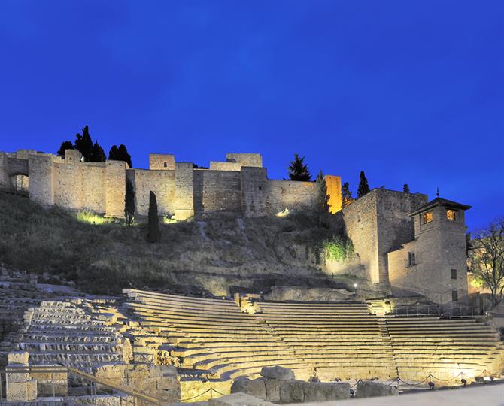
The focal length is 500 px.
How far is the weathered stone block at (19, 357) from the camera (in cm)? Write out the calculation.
Edges: (7, 358), (29, 358)
True size ≈ 39.2 cm
Size in pixels = 29 − 7 = 22 px
Depth = focal length × true size / size in pixels = 500 × 39.2 / 22 = 890.9 cm
